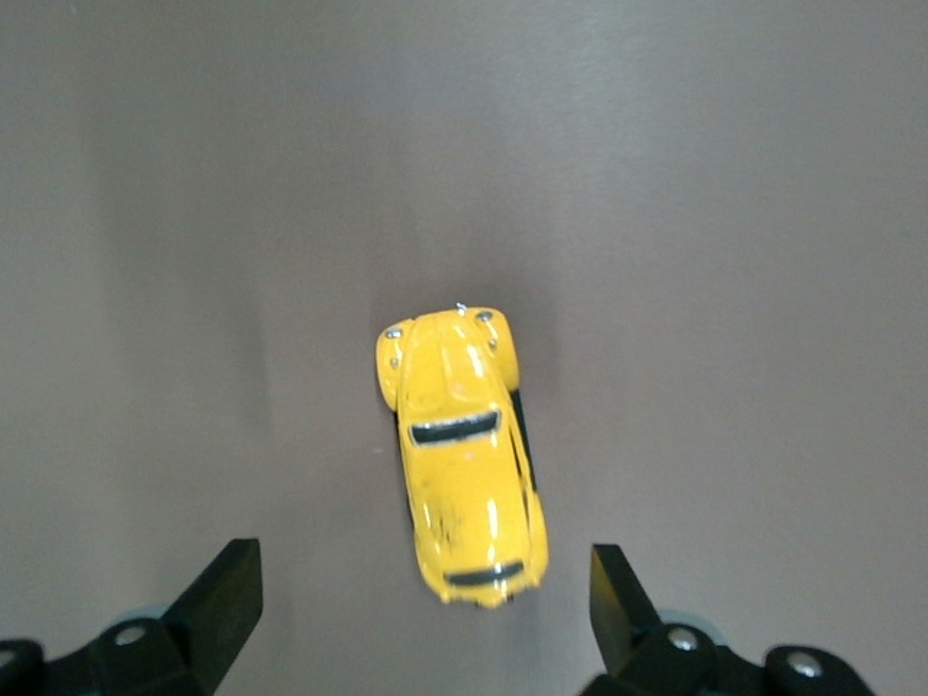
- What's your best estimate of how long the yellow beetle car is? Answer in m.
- 0.097 m
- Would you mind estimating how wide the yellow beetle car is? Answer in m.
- 0.040 m
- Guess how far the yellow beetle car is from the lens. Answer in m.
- 0.177 m
